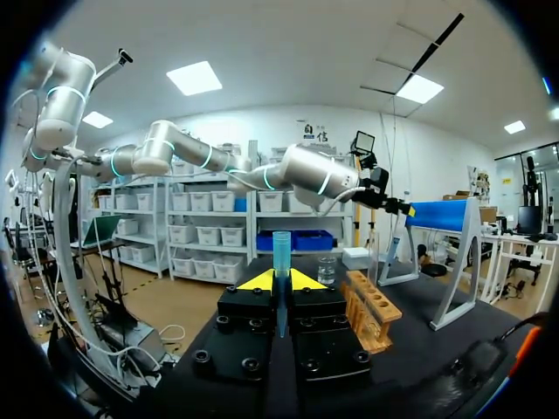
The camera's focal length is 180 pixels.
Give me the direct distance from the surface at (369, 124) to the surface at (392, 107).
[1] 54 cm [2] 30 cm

[1]

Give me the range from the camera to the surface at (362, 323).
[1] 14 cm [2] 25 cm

[2]

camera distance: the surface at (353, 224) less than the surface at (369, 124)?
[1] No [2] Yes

[2]

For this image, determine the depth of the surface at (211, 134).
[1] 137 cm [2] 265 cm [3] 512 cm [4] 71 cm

[2]

